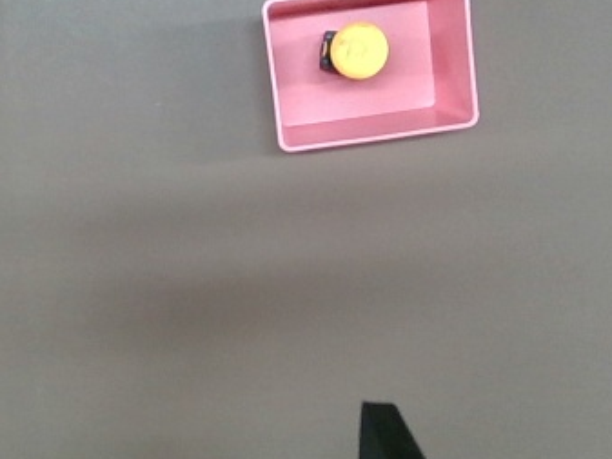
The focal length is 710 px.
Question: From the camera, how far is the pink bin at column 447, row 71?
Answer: Somewhere near 556 mm.

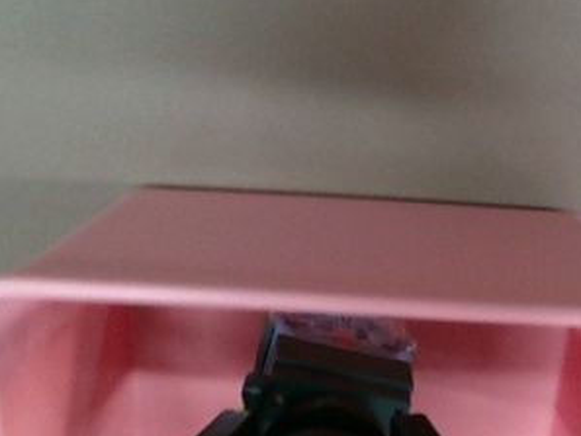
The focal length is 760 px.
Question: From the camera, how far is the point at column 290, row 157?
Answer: Somewhere near 207 mm.

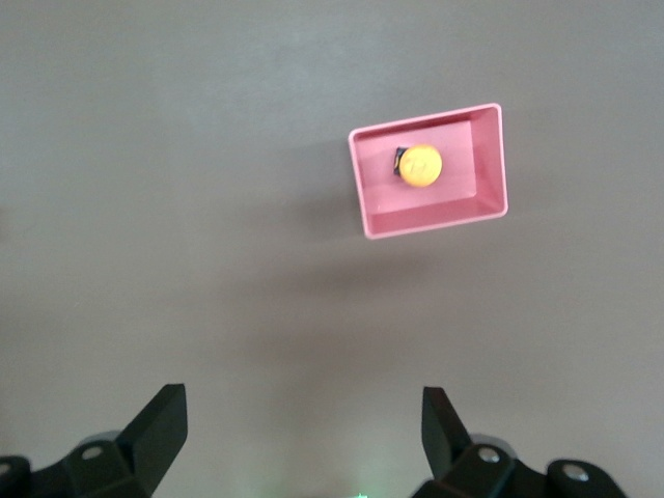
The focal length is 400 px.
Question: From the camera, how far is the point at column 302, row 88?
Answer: Somewhere near 434 mm.

